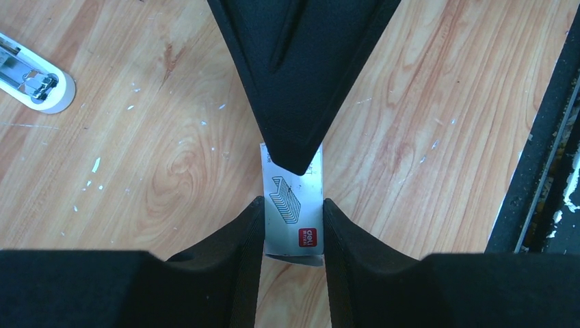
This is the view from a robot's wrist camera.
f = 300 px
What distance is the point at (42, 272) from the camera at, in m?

0.033

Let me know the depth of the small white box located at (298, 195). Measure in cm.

13.7

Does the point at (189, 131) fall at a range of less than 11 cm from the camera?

nope

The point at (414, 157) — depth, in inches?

6.3

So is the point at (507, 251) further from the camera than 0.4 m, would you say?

nope

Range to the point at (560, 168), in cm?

15.9

